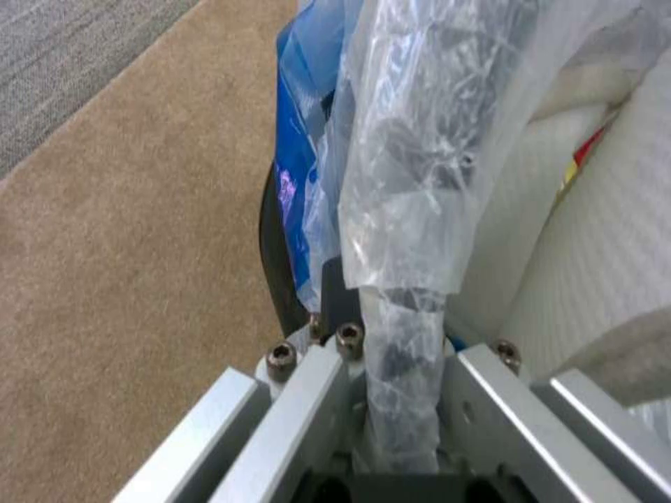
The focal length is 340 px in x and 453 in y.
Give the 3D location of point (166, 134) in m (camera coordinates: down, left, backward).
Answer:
(-0.137, 0.253, -0.514)

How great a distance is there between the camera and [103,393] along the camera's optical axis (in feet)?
1.18

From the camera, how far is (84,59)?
0.54 metres

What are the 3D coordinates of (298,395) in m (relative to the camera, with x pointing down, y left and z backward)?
(0.024, 0.008, -0.076)

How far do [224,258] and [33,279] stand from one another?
21.0cm

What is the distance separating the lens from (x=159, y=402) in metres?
0.37

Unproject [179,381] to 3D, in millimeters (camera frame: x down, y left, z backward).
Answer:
(108, 174, -383)

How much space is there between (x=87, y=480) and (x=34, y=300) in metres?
0.17

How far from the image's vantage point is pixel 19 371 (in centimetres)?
34.8

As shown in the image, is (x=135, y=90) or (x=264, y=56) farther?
(x=264, y=56)

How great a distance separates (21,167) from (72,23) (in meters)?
0.25

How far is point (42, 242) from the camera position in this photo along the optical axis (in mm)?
405

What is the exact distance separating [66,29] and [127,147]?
233 millimetres

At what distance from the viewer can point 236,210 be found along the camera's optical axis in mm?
493

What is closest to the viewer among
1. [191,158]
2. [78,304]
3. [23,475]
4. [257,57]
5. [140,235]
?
[23,475]

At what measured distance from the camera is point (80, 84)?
0.52 metres

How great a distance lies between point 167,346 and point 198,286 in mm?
67

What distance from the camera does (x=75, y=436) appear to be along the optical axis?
338 millimetres

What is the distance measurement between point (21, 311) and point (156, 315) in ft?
0.45

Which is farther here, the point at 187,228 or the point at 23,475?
the point at 187,228

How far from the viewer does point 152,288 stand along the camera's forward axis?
41.6cm

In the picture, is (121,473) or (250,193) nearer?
(121,473)

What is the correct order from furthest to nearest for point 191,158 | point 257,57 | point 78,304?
point 257,57
point 191,158
point 78,304
